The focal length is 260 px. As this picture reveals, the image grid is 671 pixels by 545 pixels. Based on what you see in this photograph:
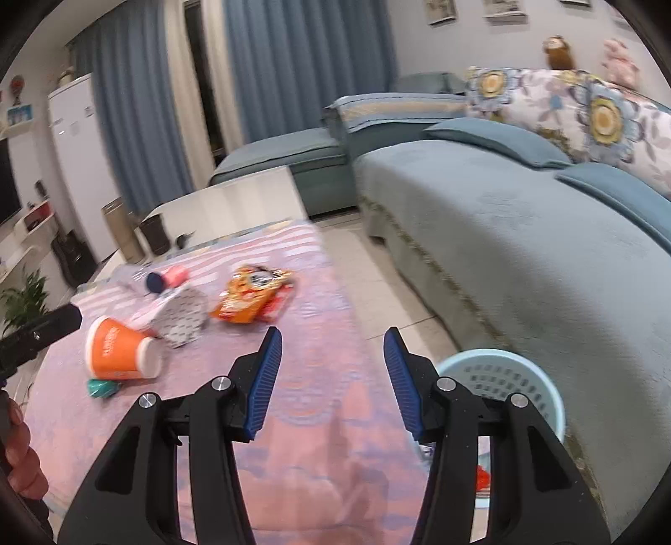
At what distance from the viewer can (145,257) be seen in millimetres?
556

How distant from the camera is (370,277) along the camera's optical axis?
3.215 ft

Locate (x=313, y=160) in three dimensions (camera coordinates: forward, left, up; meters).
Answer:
(1.199, 0.108, 0.553)

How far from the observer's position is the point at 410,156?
0.783 meters

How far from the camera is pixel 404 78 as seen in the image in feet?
5.336

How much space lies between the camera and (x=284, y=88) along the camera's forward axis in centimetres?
176.2

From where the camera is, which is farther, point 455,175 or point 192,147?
point 192,147

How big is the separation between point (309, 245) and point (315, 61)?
2.150 m

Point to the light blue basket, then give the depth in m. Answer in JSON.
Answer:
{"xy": [499, 377], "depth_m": 0.372}

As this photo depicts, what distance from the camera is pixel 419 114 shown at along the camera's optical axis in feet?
3.224

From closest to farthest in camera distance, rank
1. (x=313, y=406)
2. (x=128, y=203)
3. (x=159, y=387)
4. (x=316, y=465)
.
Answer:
1. (x=316, y=465)
2. (x=313, y=406)
3. (x=159, y=387)
4. (x=128, y=203)

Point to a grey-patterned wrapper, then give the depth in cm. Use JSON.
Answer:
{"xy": [185, 317], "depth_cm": 29.8}

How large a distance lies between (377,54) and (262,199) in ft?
6.861

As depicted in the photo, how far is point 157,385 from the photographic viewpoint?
9.58 inches

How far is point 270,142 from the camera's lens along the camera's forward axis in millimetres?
1577

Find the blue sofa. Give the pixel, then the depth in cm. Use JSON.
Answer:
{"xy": [524, 252], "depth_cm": 34.3}

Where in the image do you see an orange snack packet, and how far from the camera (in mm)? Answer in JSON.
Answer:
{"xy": [252, 300], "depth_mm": 317}

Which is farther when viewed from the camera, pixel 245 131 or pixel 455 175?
pixel 245 131

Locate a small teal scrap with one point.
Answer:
(101, 388)

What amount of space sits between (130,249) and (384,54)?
2.472 meters

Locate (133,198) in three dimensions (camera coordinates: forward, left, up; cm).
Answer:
(185.0, 193.1, 71.3)

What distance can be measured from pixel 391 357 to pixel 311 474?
0.141 metres

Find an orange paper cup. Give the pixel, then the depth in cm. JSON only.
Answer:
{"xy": [120, 354], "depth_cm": 22.0}
